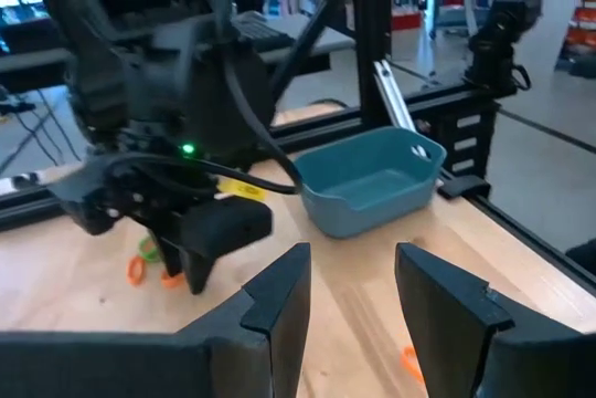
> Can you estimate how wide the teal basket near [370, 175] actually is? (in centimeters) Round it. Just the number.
16
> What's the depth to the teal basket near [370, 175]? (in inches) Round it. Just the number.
18
